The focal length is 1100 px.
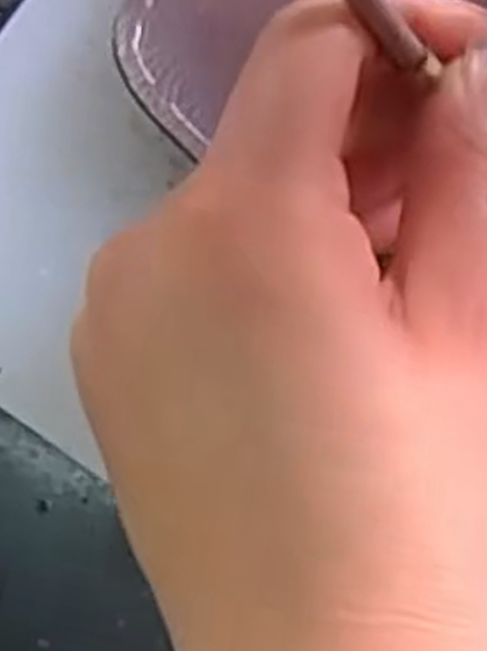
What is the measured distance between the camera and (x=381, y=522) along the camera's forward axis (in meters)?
0.161

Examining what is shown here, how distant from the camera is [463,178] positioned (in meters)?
0.192

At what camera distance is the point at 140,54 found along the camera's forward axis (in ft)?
0.768

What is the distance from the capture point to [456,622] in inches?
6.40

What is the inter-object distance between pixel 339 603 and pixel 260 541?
14mm

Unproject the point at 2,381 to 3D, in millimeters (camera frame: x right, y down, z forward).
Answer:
(-51, 12, 232)

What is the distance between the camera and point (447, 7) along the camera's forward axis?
0.207 metres

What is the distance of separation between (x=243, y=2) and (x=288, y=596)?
0.136 m

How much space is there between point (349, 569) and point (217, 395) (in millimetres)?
30

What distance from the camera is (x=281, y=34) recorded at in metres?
0.182

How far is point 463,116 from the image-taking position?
0.199 m

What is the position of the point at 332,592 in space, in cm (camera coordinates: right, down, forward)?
(1.2, 3.7, 16.1)

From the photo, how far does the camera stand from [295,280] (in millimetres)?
159

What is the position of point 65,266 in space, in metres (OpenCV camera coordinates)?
(-0.039, -0.013, 0.237)

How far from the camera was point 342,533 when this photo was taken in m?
0.160
